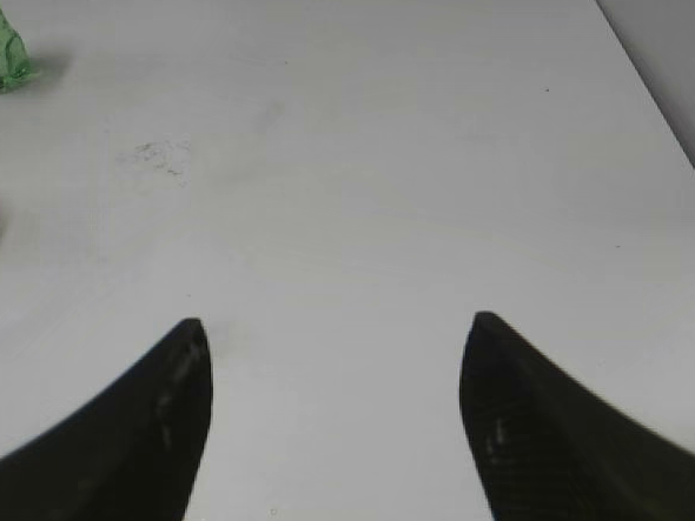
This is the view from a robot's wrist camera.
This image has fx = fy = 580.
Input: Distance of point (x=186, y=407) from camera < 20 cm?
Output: Yes.
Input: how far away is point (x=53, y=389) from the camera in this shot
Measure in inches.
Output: 14.1 in.
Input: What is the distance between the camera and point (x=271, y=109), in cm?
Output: 50.4 cm.
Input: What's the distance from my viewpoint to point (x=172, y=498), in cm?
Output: 9.5 cm.
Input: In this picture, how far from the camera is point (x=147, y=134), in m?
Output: 0.489 m.
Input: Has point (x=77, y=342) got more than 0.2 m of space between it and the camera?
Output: Yes.
